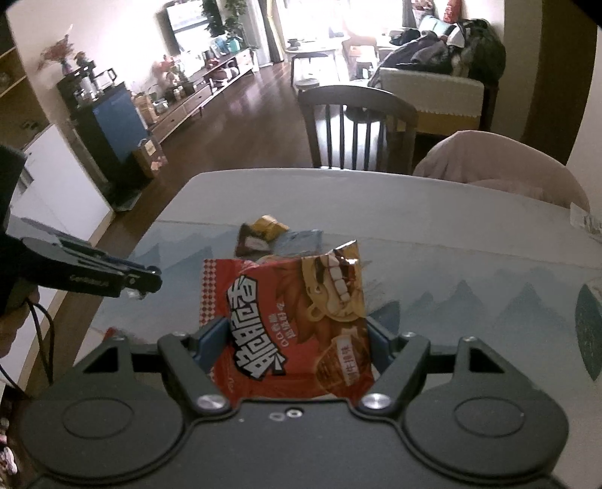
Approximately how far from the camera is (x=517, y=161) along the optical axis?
1.702 feet

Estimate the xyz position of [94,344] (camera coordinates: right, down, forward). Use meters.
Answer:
(-0.384, 0.170, 0.414)

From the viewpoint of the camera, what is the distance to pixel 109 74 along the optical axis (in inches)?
62.20

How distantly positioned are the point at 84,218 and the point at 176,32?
2.462 meters

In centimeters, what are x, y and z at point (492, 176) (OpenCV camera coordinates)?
(51.2, -20.5, 57.7)

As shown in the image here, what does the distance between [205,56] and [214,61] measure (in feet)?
0.749

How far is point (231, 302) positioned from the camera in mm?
132

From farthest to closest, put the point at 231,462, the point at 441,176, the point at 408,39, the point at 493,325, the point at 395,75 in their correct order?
the point at 408,39
the point at 395,75
the point at 441,176
the point at 493,325
the point at 231,462

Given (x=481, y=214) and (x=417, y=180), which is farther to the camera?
(x=417, y=180)

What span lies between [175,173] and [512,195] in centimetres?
233.3

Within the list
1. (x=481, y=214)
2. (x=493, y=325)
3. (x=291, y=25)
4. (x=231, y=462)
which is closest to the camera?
(x=231, y=462)

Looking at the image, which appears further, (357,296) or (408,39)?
(408,39)

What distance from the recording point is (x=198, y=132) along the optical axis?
2.615 meters

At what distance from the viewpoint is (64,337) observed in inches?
51.93

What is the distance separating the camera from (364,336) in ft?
0.383

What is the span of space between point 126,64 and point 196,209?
2.608 meters

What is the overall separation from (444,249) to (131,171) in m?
2.335

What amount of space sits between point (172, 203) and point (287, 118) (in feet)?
7.251

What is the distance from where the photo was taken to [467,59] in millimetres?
1204

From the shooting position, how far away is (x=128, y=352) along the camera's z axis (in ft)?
0.236

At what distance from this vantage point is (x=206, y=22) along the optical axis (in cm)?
271.9

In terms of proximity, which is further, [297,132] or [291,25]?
[291,25]

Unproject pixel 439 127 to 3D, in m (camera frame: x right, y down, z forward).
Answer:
(0.961, -0.853, 1.560)
